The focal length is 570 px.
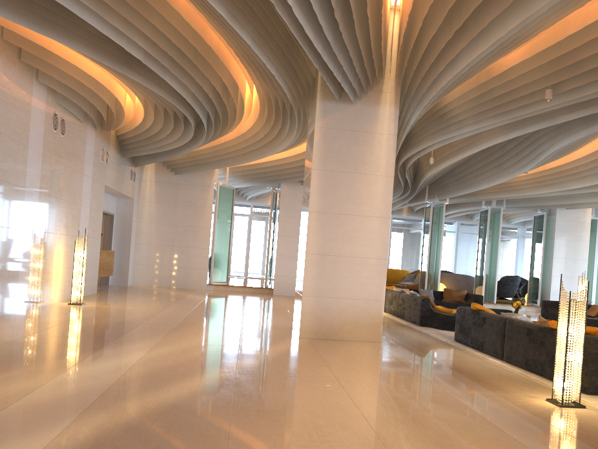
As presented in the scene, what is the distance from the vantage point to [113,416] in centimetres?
382

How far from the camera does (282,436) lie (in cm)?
361

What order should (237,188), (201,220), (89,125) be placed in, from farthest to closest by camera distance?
(237,188)
(201,220)
(89,125)

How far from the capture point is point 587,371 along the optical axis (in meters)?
5.52

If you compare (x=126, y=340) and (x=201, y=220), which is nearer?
(x=126, y=340)

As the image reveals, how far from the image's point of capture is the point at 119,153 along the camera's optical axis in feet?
50.1

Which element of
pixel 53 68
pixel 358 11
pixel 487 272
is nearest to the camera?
pixel 358 11

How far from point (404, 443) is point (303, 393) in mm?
1374

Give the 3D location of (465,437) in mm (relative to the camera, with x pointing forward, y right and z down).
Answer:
(3839, 1151, 1474)

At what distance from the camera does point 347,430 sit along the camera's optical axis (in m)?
3.83

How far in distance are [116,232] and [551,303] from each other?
12435mm

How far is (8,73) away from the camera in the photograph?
8.36 meters

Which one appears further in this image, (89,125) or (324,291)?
(89,125)

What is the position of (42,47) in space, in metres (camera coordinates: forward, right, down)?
(8.82, -3.78, -2.61)

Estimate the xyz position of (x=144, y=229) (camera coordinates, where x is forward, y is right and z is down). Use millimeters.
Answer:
(17972, -4767, 173)

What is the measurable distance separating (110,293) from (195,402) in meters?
10.4

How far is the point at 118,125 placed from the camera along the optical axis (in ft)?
44.9

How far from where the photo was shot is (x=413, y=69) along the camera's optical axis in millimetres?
7659

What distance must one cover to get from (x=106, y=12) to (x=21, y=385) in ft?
13.3

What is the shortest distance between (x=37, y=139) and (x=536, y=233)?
1624 cm

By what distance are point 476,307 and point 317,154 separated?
3.31 meters

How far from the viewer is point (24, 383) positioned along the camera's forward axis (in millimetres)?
4566

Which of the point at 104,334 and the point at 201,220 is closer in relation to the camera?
the point at 104,334
